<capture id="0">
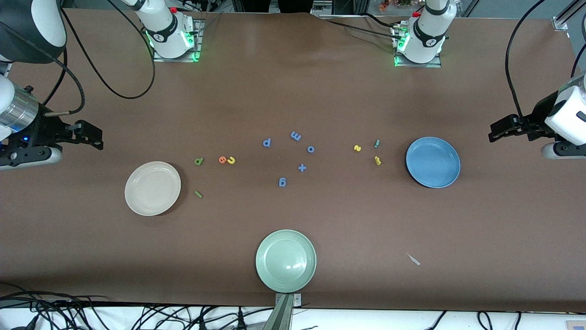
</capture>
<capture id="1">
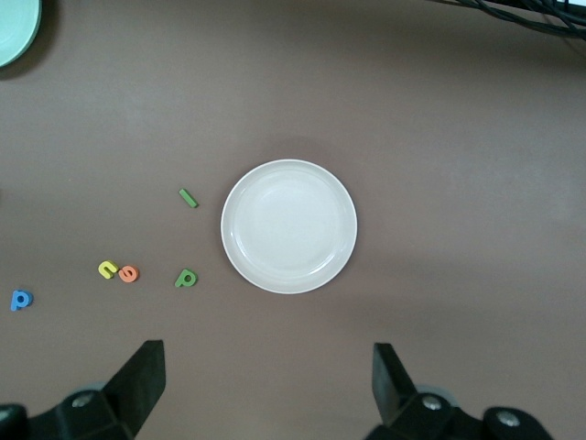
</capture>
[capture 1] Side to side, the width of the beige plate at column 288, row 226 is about 0.20 m.
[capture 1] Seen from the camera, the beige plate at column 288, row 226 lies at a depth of 0.54 m.
